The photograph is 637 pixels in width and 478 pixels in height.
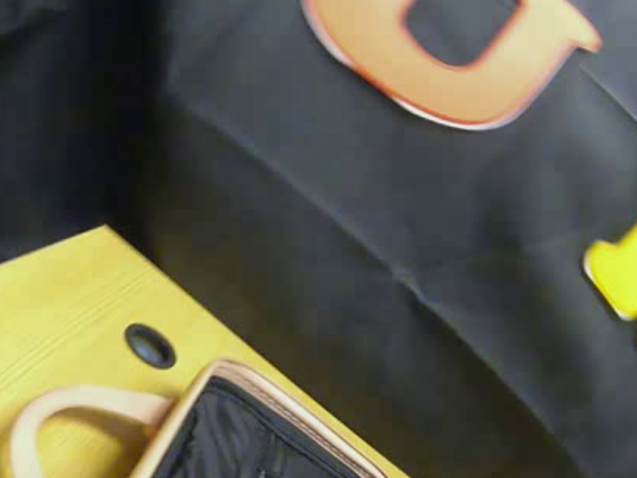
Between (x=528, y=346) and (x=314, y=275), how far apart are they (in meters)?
0.268

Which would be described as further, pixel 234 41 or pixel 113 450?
pixel 234 41

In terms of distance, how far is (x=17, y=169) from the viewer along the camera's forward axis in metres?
0.482

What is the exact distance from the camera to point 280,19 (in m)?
0.467

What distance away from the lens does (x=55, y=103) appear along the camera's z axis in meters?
0.468

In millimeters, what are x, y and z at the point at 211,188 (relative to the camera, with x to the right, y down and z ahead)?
(-106, -60, 493)

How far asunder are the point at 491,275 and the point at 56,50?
1.761 ft

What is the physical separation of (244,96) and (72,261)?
0.250m

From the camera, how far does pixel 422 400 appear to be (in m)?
0.544

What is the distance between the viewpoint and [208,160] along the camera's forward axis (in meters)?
0.487

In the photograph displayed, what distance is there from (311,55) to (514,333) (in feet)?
1.291

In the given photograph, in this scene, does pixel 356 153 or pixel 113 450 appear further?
pixel 356 153

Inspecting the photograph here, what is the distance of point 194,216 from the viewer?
49.9 cm

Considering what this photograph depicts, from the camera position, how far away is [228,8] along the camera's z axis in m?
0.460

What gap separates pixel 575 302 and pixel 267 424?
39.7 centimetres

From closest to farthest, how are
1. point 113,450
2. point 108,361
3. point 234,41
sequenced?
point 113,450 → point 108,361 → point 234,41

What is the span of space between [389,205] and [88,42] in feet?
1.211

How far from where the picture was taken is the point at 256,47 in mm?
471

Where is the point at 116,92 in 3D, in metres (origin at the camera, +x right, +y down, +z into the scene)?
(-0.201, -0.182, 0.472)

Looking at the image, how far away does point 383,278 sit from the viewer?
0.513m

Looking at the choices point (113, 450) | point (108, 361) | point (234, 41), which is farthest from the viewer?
point (234, 41)

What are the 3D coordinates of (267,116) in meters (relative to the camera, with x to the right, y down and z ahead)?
(-0.045, -0.139, 0.482)

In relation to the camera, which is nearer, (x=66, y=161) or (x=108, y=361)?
(x=108, y=361)
